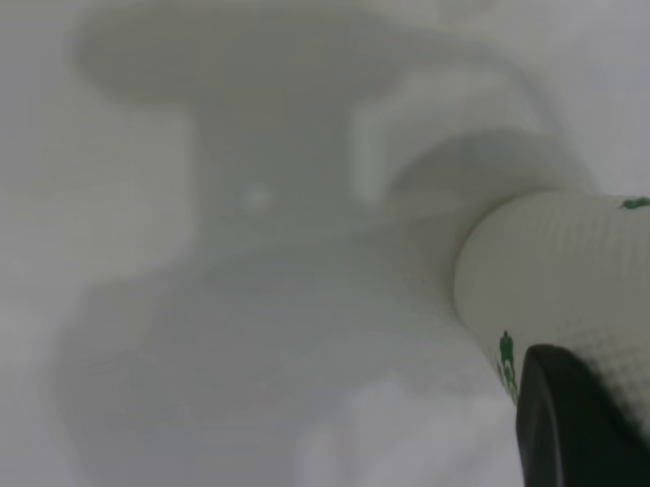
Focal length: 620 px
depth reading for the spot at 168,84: 20 cm
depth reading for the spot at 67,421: 22 cm
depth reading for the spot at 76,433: 22 cm
